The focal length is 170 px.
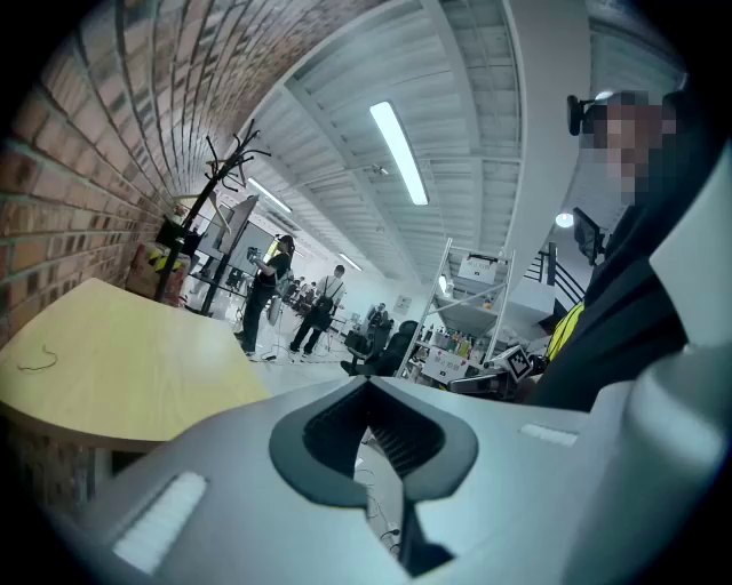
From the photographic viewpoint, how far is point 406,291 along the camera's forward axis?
15.676ft

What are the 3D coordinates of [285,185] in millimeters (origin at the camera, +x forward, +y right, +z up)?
(3344, -1798, 2419)

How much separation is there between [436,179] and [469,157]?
2.272 ft

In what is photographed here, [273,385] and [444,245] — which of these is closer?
[273,385]

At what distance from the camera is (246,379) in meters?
0.37

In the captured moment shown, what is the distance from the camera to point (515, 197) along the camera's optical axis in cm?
154.4

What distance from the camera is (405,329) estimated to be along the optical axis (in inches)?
62.09

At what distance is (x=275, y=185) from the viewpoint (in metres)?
3.48

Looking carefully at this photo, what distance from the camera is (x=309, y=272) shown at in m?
5.18

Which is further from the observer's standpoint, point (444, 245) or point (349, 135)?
point (444, 245)

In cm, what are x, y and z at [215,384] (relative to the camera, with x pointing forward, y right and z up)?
(28.8, -33.5, -20.9)

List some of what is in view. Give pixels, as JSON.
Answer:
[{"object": "black coat rack", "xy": [223, 171]}]

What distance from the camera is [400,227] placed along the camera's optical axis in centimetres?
330.2

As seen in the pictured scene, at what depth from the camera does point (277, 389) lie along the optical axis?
57.44 inches

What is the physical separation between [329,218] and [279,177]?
1.46 meters

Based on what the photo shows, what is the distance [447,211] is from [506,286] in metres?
1.67

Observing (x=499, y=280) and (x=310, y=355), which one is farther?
(x=310, y=355)

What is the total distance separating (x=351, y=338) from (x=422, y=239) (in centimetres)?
321.9
